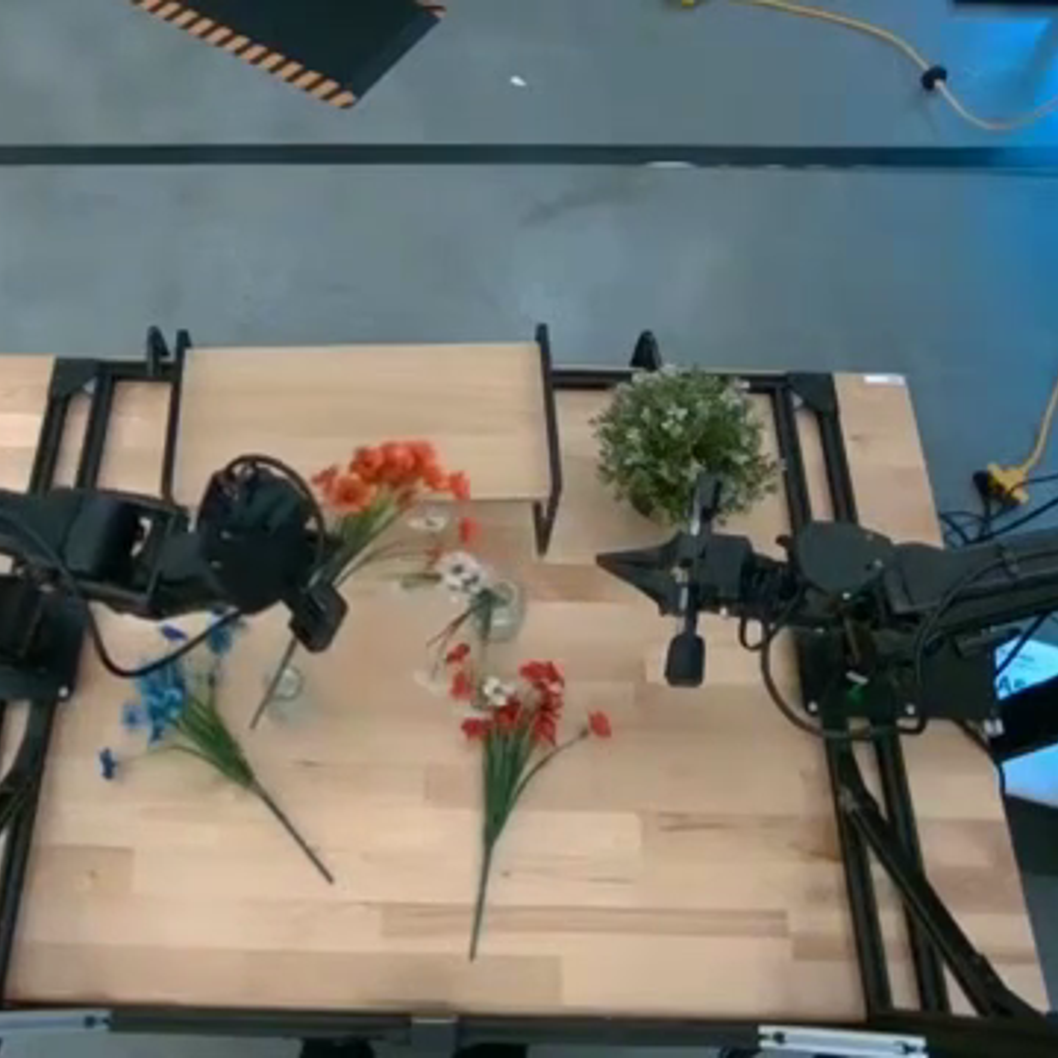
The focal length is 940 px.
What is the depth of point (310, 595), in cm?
75.1
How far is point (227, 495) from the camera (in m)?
0.803
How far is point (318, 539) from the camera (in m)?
0.837
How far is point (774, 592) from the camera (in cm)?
79.8
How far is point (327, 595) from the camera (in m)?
0.749
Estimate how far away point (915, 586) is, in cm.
78.4
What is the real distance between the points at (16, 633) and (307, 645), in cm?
33.8
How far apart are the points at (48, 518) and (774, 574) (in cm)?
58.5
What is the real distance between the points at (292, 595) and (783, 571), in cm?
41.8
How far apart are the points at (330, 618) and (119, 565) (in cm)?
16.7
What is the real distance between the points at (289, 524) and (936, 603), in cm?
53.5
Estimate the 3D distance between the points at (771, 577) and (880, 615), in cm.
8.9
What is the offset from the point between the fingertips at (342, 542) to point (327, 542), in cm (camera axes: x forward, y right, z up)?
-2.7, -1.1, 0.0
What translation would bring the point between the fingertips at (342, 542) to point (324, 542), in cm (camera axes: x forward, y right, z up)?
-3.1, -1.3, 0.0
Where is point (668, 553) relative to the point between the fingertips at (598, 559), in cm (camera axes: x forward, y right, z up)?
-2.9, 5.7, 0.6
